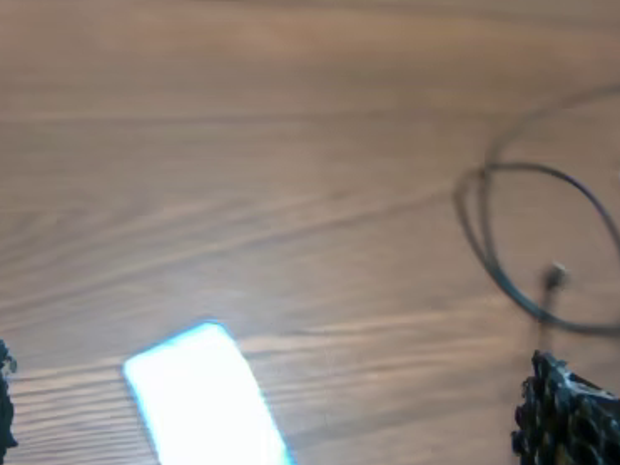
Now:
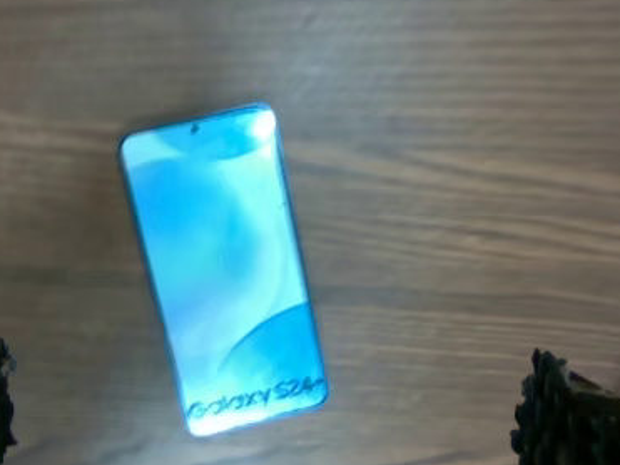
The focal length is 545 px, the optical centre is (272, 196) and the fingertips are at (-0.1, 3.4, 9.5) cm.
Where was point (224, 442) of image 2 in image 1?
out of view
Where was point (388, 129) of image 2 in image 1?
[291, 318]
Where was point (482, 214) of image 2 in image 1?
[368, 357]
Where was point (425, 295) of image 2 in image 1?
[358, 422]
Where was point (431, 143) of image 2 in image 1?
[319, 320]
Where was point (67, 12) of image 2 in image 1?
[74, 294]
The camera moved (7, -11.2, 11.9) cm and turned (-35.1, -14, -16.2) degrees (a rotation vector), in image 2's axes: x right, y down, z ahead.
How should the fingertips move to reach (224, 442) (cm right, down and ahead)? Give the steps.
Same point in image 1: out of view, so can't triangulate
Depth by eye: about 28.9 cm
Right of the camera = (x - centre x) * depth / focal length = (224 - 272) * 28.9 / 545 = -2.5 cm
Down from the camera = (y - centre y) * depth / focal length = (442 - 196) * 28.9 / 545 = 13.0 cm
From the fingertips = (right, down, depth) - fingertips = (-2.5, 13.0, 28.9) - (-0.1, 3.4, 9.5) = (-2.4, 9.6, 19.4) cm
Between the fingers? no
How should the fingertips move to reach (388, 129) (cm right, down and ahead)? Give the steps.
Same point in image 1: (291, 318)
Lens distortion: small
Without the rotation = (291, 318) rotated by (35.1, 14, 16.2) degrees = (448, -6)
Parallax in y = -6 - 129 = -135 px
Pixels from centre = -6 - 196 = -202 px
Depth = (focal length * move down - pixels from centre * move ahead) / parallax = (545 * (-11.2) - (-202) * 11.9) / (-135) = (-6104 - (-2403.8)) / (-135) = -3700.2 / (-135) = 27.4 cm
Right of the camera = (x - centre x) * depth / focal length = (388 - 272) * 27.4 / 545 = 5.8 cm
Down from the camera = (y - centre y) * depth / focal length = (129 - 196) * 27.4 / 545 = -3.4 cm
From the fingertips = (right, down, depth) - fingertips = (5.8, -3.4, 27.4) - (-0.1, 3.4, 9.5) = (5.9, -6.8, 17.9) cm
Between the fingers? no
